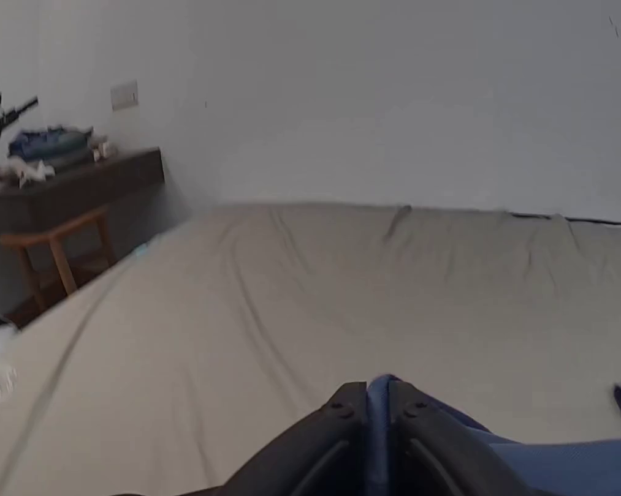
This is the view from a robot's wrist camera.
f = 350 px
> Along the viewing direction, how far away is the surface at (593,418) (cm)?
Approximately 29.1 centimeters
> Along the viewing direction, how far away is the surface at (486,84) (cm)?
Approximately 84.3 centimeters
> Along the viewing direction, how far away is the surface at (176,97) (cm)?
Approximately 119.7 centimeters
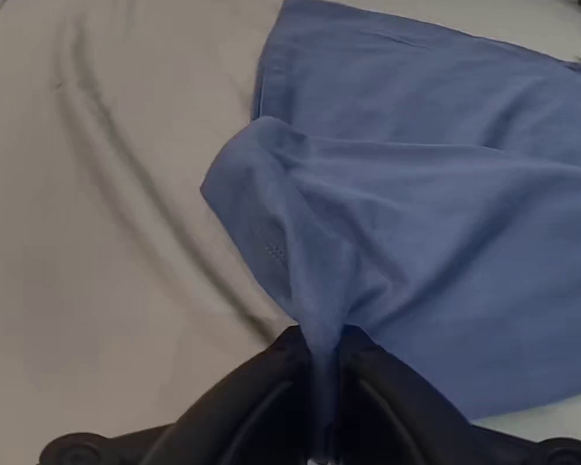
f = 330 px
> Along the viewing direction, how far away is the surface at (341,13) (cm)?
Approximately 28.4 centimeters
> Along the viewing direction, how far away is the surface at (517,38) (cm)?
Approximately 31.7 centimeters
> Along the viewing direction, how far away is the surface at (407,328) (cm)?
Approximately 13.5 centimeters
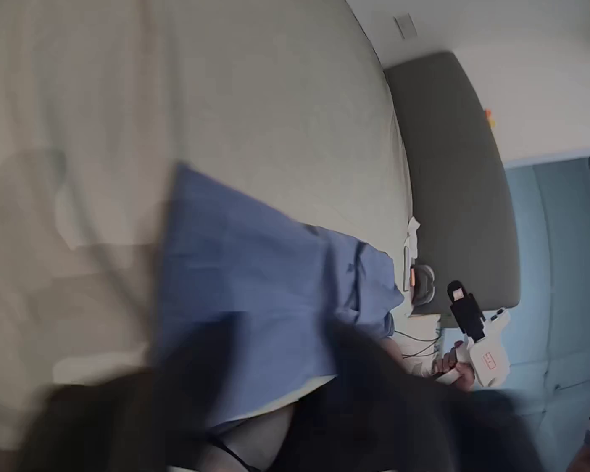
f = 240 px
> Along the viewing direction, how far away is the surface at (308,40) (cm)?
Approximately 30.7 centimeters
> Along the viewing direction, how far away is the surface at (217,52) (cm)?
Approximately 15.3 centimeters
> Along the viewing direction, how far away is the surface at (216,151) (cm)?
Approximately 15.4 centimeters
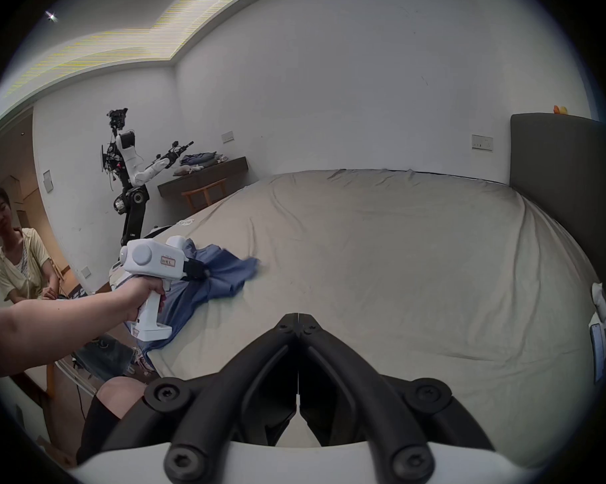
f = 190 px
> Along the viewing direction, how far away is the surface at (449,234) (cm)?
Approximately 43.4 centimeters
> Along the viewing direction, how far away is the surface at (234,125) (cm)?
Approximately 153.8 centimeters
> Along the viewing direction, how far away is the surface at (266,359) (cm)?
Approximately 6.8 centimeters
